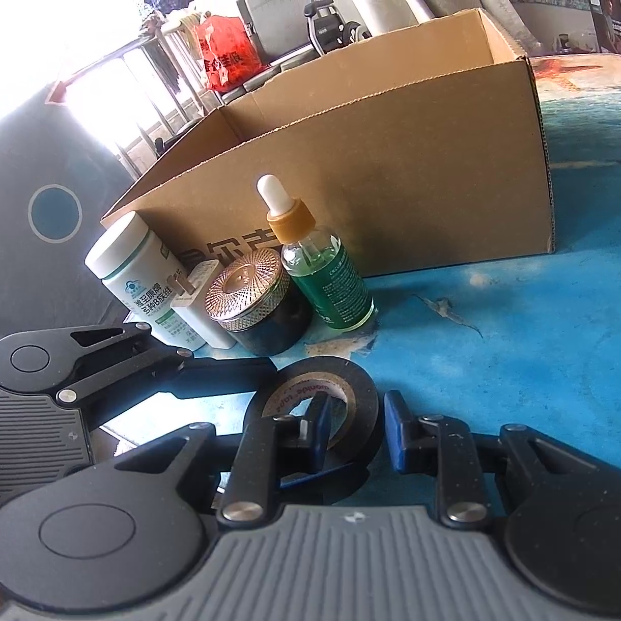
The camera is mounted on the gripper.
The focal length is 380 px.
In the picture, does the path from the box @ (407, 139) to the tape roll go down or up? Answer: Down.
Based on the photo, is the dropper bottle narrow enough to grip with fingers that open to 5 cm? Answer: Yes.
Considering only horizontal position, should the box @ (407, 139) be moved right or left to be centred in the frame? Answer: Left.
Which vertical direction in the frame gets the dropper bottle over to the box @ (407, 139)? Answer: Up.
